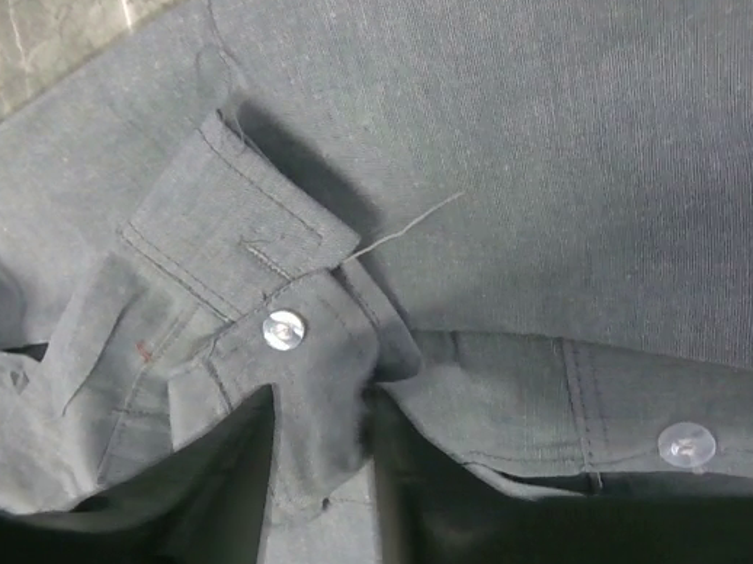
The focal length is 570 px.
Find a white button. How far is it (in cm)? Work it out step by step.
Position in the image: (282, 329)
Opposite edges: (284, 311), (284, 351)
Span in pixels = 351 - 311 = 40 px
Physical span ≈ 1.1 cm
Depth = focal length · physical span / span in pixels = 570 · 1.1 / 40 = 15.7 cm
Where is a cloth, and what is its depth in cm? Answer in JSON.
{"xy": [512, 195], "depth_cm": 13.1}
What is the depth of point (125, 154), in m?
0.167
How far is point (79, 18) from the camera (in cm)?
16.2
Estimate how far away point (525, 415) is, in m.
0.157
